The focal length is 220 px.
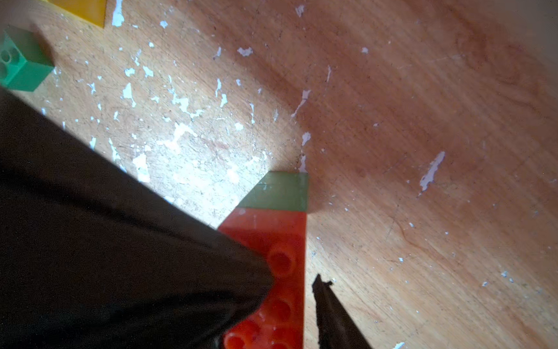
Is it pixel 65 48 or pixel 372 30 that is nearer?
pixel 372 30

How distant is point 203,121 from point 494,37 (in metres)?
0.196

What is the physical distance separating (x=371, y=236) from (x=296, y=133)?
0.303ft

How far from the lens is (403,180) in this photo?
158 millimetres

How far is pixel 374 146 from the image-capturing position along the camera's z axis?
0.156 m

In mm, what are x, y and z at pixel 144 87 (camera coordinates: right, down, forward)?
(-105, -63, 166)

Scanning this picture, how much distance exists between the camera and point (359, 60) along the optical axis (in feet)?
0.483

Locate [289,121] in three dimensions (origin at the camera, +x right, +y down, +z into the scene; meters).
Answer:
(0.007, -0.036, 0.159)

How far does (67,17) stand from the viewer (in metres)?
0.162

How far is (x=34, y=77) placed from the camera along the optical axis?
0.546 feet

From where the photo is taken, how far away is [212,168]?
0.172 metres

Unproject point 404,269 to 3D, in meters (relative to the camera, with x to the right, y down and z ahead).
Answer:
(0.095, 0.067, 0.170)

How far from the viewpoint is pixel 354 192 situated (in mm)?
163

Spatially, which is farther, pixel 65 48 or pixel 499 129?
pixel 65 48

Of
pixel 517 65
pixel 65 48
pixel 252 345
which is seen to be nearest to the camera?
pixel 252 345

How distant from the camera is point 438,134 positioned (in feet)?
0.494

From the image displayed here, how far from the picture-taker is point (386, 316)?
0.179 meters

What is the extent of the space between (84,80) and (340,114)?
0.203 metres

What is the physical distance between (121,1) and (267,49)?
0.114 metres

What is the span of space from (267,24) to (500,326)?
0.268 m

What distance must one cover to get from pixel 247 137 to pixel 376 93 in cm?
9.5

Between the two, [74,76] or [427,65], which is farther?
[74,76]

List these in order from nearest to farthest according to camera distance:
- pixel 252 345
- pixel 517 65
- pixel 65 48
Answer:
pixel 252 345
pixel 517 65
pixel 65 48
